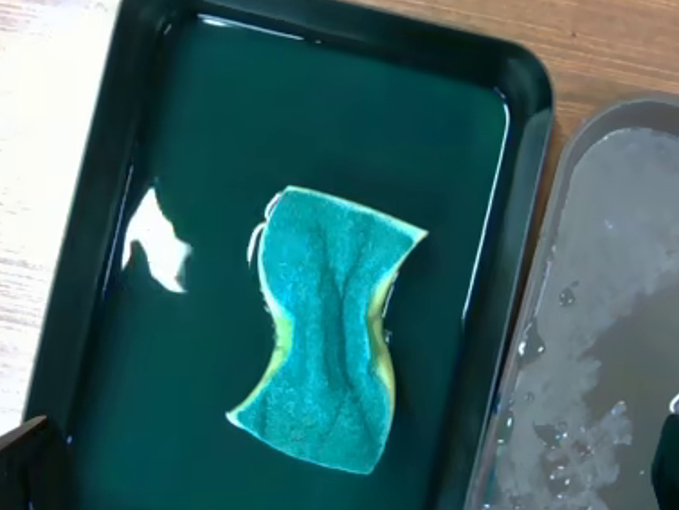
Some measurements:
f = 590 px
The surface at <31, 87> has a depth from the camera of 28.1 cm.
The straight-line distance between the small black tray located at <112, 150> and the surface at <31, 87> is 5.7 cm.
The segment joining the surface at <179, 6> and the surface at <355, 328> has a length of 16.7 cm.
